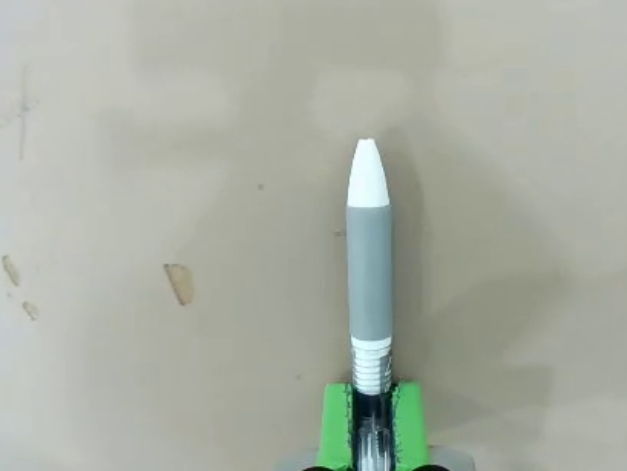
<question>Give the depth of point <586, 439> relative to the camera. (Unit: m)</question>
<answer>0.152 m</answer>
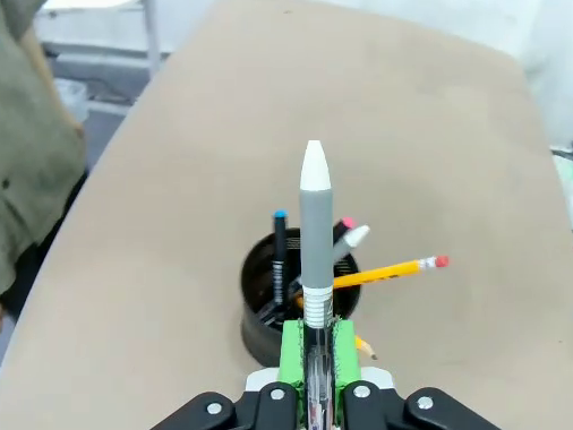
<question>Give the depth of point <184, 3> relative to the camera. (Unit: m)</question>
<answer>1.684 m</answer>
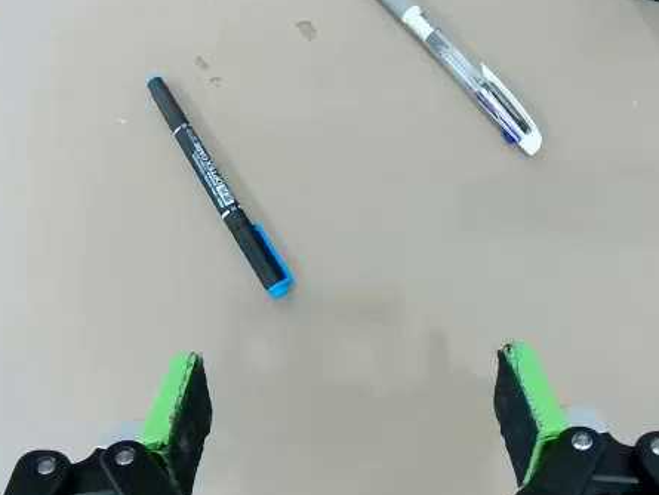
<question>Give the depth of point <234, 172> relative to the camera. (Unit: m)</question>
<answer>0.264 m</answer>
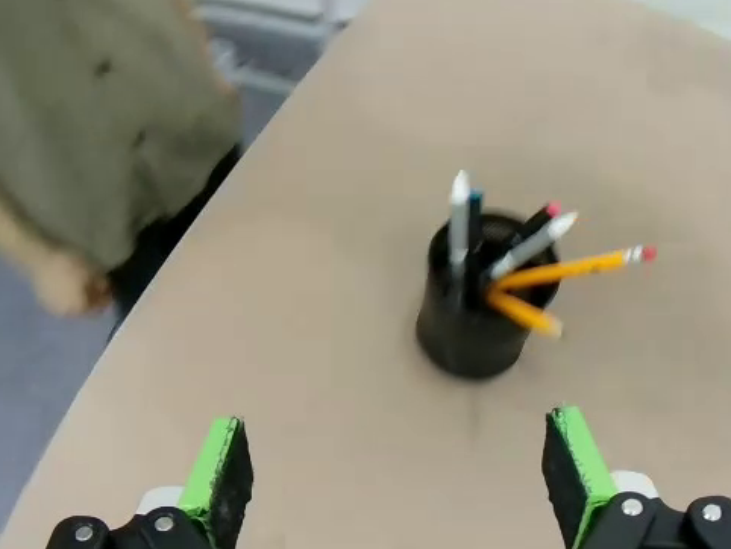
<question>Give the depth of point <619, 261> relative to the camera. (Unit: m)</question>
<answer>0.270 m</answer>
